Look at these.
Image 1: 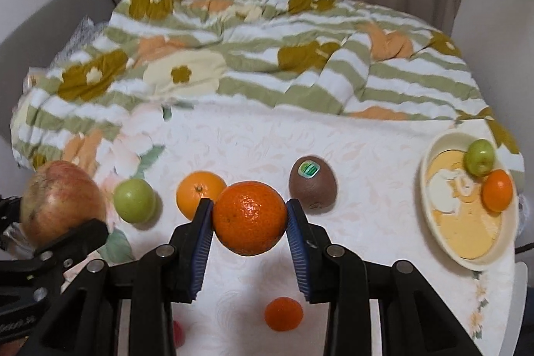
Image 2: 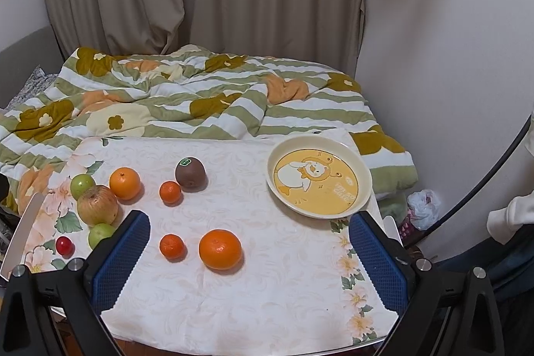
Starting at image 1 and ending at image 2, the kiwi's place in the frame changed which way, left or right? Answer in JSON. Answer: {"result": "left"}
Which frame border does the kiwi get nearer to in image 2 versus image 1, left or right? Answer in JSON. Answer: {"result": "left"}
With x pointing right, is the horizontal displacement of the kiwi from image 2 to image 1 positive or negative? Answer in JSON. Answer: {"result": "positive"}
